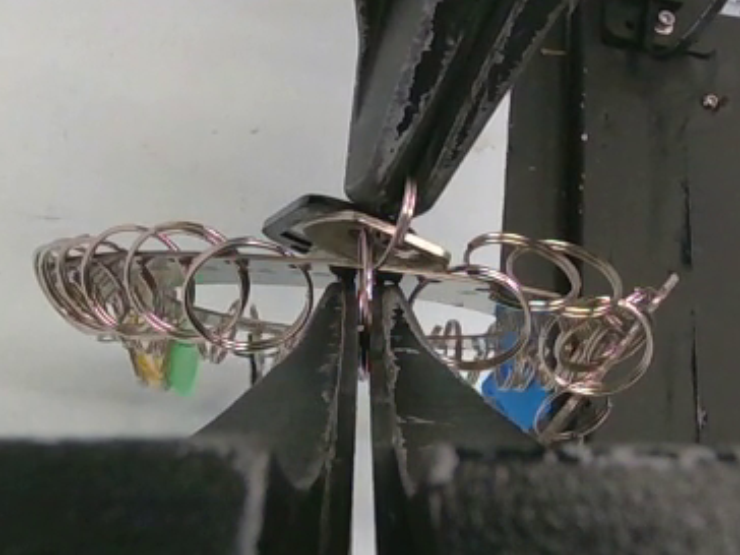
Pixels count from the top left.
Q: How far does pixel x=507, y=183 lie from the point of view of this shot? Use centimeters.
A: Roughly 42.7cm.
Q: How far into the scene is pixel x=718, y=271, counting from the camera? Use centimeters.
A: Roughly 41.7cm.
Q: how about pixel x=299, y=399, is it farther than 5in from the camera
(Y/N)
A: N.
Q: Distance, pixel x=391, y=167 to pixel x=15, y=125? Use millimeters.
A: Roughly 327mm.
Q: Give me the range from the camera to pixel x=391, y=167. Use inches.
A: Roughly 5.2in.
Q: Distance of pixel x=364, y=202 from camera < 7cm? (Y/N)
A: N.
